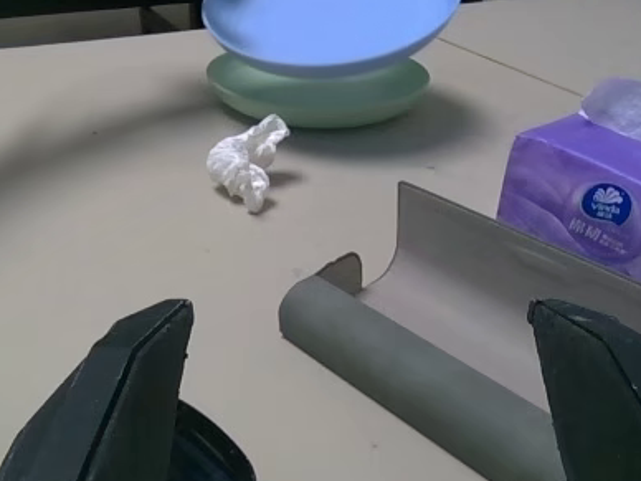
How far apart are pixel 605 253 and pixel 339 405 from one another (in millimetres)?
168

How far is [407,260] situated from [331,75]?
6.93 inches

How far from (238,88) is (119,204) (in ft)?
0.652

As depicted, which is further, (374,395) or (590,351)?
(374,395)

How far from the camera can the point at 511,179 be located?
1.212ft

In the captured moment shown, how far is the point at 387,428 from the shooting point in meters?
0.255

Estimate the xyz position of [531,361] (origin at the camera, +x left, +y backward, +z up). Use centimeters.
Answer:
(-9.2, -28.6, -5.3)

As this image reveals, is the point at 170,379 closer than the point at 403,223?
Yes

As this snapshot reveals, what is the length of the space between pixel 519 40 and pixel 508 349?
23.46 inches

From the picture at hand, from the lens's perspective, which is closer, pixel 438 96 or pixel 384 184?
pixel 384 184

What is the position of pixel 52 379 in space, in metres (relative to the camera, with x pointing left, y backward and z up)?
(0.111, -0.264, -0.058)

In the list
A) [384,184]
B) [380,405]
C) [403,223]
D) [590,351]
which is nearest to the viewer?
[590,351]

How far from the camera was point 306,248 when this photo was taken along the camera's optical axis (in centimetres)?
36.5

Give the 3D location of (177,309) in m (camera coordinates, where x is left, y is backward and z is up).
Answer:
(0.025, -0.115, -0.012)

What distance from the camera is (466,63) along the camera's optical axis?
699mm

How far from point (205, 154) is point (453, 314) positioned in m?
0.233

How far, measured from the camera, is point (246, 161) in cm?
40.5

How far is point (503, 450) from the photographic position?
230 millimetres

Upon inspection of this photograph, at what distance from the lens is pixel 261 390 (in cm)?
26.7

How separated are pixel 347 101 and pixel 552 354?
16.24 inches

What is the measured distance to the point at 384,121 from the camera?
541mm

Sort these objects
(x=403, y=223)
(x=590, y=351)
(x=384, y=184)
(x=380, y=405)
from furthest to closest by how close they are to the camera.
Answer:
(x=384, y=184) > (x=403, y=223) > (x=380, y=405) > (x=590, y=351)

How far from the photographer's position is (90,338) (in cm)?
28.7
